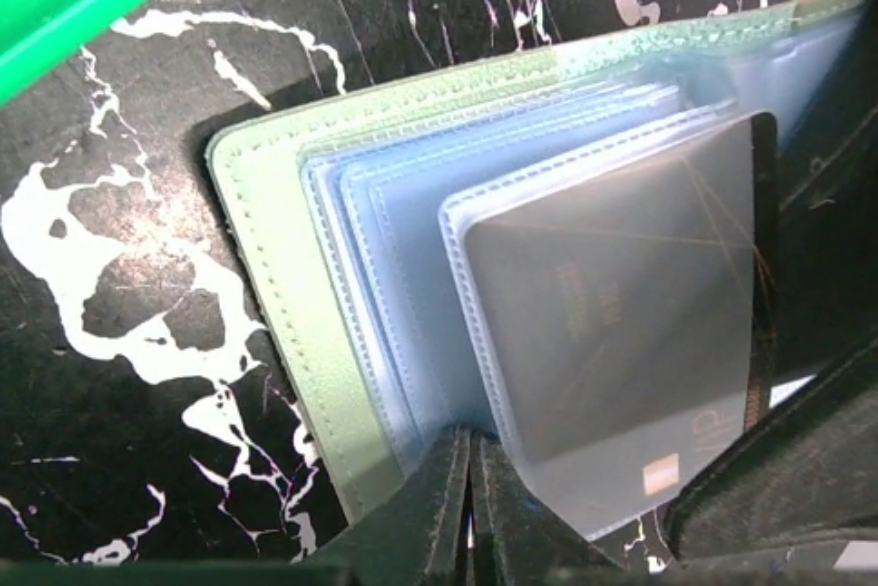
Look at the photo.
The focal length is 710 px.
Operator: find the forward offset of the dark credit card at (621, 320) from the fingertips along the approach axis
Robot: 10 millimetres
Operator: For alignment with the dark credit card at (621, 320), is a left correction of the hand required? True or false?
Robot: false
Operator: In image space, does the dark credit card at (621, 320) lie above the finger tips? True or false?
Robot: true
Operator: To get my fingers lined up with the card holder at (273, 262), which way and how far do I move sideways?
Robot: 31 millimetres to the left
